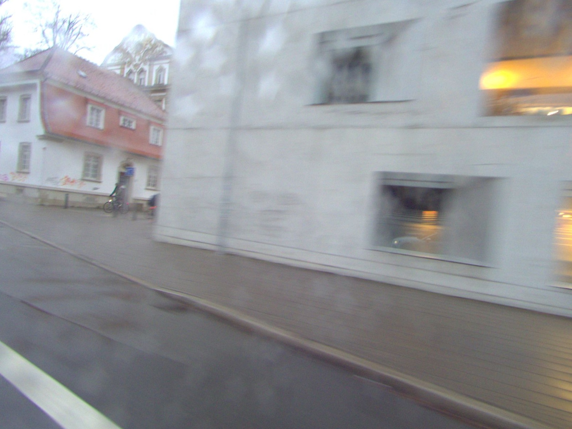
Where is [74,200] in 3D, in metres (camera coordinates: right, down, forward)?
(-14.44, -0.94, 24.12)

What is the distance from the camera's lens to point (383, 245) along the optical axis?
30.7 feet

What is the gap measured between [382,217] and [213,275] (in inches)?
182

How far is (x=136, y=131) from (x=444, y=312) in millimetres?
27812

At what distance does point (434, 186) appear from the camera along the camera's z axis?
875 cm

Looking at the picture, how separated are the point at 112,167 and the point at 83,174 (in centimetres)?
237

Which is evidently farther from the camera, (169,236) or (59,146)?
(59,146)

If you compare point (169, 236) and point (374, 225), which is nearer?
point (374, 225)

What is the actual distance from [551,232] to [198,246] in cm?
941

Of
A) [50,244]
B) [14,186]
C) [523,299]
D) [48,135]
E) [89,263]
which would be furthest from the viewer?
[14,186]

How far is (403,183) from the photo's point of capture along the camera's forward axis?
29.8ft

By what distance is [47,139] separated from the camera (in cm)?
2236

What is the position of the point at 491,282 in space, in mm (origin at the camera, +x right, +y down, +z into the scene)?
(4509, 1447, 7716)

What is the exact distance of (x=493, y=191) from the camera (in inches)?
309

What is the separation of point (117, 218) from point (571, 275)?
778 inches

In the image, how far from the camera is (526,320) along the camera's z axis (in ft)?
21.9

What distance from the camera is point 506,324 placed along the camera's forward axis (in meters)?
6.14

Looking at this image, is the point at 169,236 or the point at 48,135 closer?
the point at 169,236

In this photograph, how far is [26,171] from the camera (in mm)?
23568

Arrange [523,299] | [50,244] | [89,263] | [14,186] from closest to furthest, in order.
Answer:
1. [523,299]
2. [89,263]
3. [50,244]
4. [14,186]

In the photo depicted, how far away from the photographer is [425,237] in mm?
8897

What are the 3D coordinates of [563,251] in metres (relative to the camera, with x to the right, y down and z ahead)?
(5.65, 0.74, 7.18)

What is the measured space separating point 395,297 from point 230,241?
5425 mm
